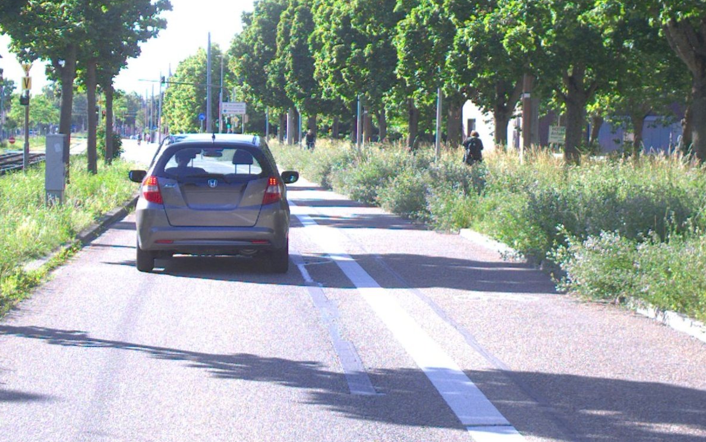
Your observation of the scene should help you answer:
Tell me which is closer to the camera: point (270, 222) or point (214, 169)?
point (270, 222)

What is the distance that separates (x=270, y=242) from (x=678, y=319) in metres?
5.64

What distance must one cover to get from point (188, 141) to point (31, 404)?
10021 mm

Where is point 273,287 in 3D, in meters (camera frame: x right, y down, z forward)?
(-0.79, 0.64, 20.08)

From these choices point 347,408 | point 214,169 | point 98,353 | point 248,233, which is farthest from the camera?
point 214,169

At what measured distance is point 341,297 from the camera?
19.1 m

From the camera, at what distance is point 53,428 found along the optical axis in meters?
10.7

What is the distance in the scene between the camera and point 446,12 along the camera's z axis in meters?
54.4

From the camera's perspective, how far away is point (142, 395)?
1185cm

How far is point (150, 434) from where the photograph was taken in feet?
34.5

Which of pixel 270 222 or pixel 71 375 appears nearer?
pixel 71 375

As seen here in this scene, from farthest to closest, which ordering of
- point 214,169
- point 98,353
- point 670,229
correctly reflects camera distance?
point 214,169 → point 670,229 → point 98,353

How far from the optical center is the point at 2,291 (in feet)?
57.7

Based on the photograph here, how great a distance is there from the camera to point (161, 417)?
36.1 ft

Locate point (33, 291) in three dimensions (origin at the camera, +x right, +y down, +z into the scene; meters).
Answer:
(-2.91, 0.64, 18.51)

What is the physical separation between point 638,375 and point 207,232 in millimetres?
8598

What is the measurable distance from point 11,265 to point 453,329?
5010 mm

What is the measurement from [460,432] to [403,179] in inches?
1241

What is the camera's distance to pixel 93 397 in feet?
38.5

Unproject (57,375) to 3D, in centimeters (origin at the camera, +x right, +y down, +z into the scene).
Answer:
(-188, 98, 1295)

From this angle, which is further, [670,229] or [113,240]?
[113,240]

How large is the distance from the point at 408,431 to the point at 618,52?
140ft

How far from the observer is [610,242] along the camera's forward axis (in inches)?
705
